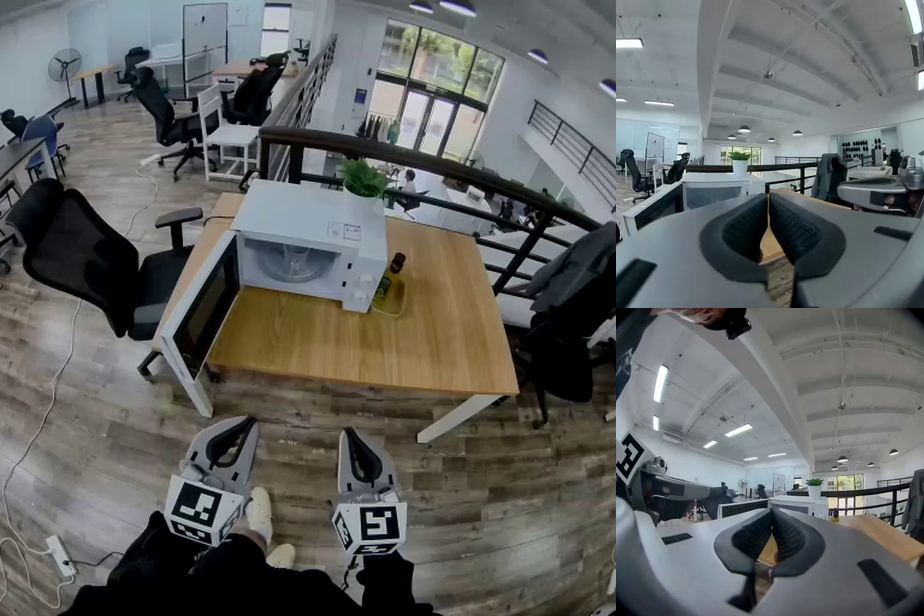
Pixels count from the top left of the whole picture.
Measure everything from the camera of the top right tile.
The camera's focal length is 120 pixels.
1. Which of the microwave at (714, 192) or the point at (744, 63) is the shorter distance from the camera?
That would be the microwave at (714, 192).
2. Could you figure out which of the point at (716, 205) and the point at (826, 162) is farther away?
Farther: the point at (826, 162)
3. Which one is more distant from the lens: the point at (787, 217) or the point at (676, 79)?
I think the point at (676, 79).
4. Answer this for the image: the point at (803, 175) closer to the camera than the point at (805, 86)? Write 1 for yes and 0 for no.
1
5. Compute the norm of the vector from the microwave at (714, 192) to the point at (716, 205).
roughly 0.63 meters
